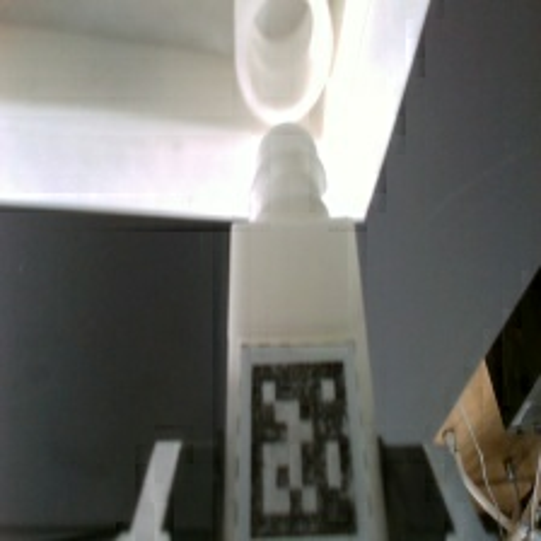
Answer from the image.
[request] Under 0.1 meters from the camera, point (462, 206)? Answer yes or no.
[reply] No.
[request] In this picture, how far from the camera is the round socket near (283, 49), in m? Digits only.
[reply] 0.140
[request] Camera-to-panel near (121, 121) range, in m? Digits only.
[reply] 0.138
[request] More than 0.34 meters between the camera and point (100, 172)? Answer yes or no.
[reply] No.
